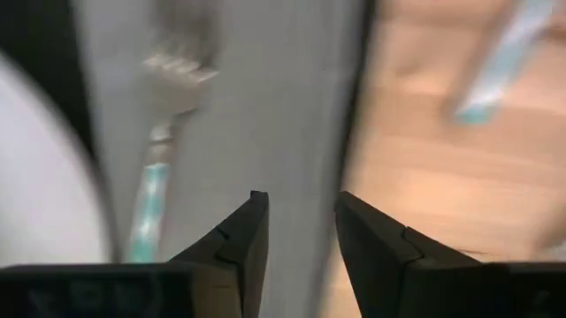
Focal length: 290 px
> Which direction along each gripper axis, and how far, to get the fingertips on the napkin located at (266, 106)?
Options: left by 0.019 m, down by 0.029 m, forward by 0.053 m | left by 0.019 m, up by 0.029 m, forward by 0.053 m
left by 0.019 m, up by 0.029 m, forward by 0.053 m
> What forward advance puts the fingertips level with the teal handle located at (156, 172)?
Options: 0.093 m | 0.014 m | 0.027 m | 0.050 m
0.050 m
> Estimate how far the teal handle located at (156, 172) sits to the left or right of the gripper tips.
Options: right by 0.080 m | left by 0.080 m
left by 0.080 m
